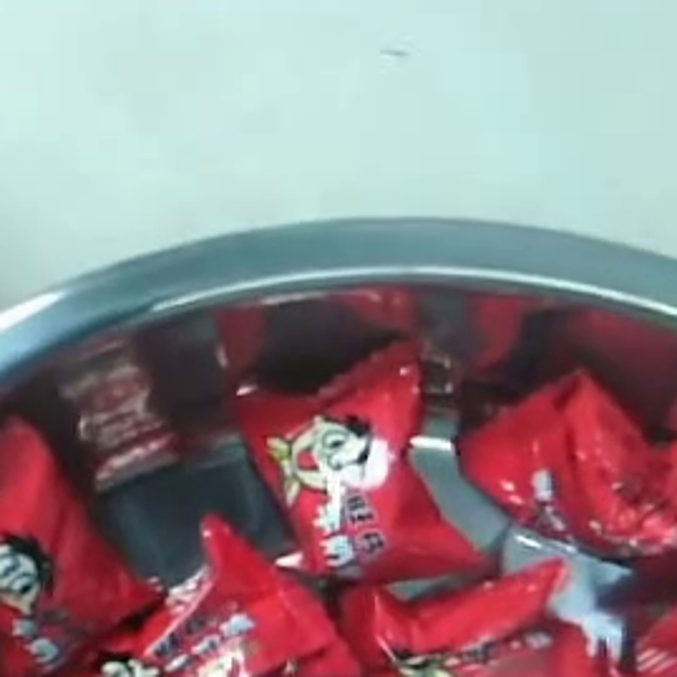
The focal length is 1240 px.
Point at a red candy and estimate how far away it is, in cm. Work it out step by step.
Position in the image: (330, 446)
Opposite edges: (327, 389), (385, 579)
Apparent size = sqrt((385 - 327)**2 + (579 - 389)**2) = 199 px
True size ~ 2.9 cm
Depth = focal length * true size / apparent size = 1240 * 2.9 / 199 = 18.1 cm
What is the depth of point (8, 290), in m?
0.20
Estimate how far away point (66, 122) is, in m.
0.20
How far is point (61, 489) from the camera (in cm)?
17.6
